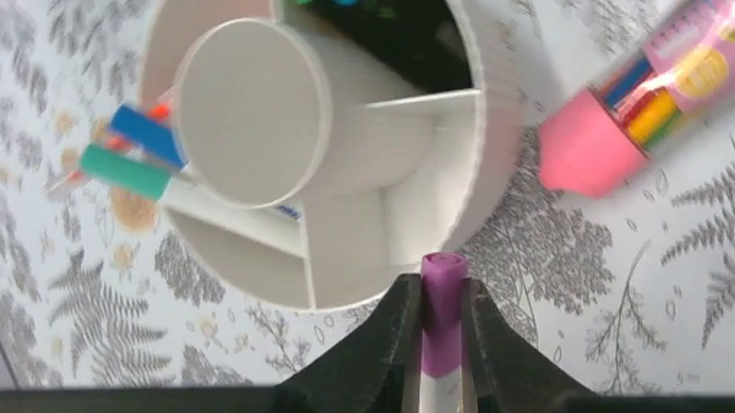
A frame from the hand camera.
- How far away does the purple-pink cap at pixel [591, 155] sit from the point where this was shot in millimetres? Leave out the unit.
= 229
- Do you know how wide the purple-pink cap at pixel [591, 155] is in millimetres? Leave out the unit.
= 41
